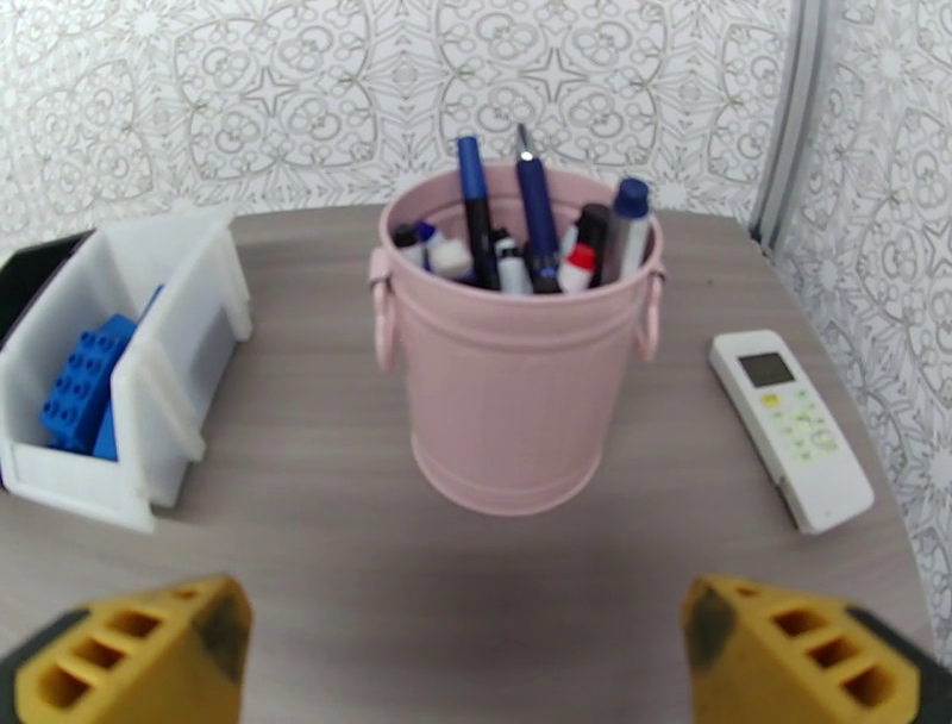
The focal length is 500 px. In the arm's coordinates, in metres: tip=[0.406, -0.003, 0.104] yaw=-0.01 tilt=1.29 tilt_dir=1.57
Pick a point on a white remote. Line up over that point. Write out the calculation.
White remote: pixel (805, 450)
Where the gripper would land: (486, 685)
Gap right in the picture ≈ 0.162 m
Gap up in the picture ≈ 0.086 m
Picture right, in the arm's axes = (cos(yaw), sin(yaw)) = (cos(-0.01), sin(-0.01)) = (1.000, -0.010)
Picture up, in the arm's axes = (-sin(yaw), cos(yaw)) = (0.010, 1.000)
Move = gap right × picture right + gap up × picture up = 0.162 × (1.000, -0.010) + 0.086 × (0.010, 1.000) = (0.163, 0.084) m
Goal = tip + move = (0.406, -0.003) + (0.163, 0.084) = (0.569, 0.081) m
Distance to move = √(0.163² + 0.084²) = 0.183 m
Already lined up (within 0.02 m)? 0.183 ≥ 0.02, so no
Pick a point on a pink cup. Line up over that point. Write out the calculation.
Pink cup: pixel (513, 378)
Where the gripper would land: (486, 685)
Gap right in the picture ≈ 0.010 m
Gap up in the picture ≈ 0.075 m
Picture right, in the arm's axes = (cos(yaw), sin(yaw)) = (cos(-0.01), sin(-0.01)) = (1.000, -0.010)
Picture up, in the arm's axes = (-sin(yaw), cos(yaw)) = (0.010, 1.000)
Move = gap right × picture right + gap up × picture up = 0.010 × (1.000, -0.010) + 0.075 × (0.010, 1.000) = (0.011, 0.075) m
Goal = tip + move = (0.406, -0.003) + (0.011, 0.075) = (0.417, 0.072) m
Distance to move = √(0.011² + 0.075²) = 0.076 m
Already lined up (within 0.02 m)? 0.076 ≥ 0.02, so no
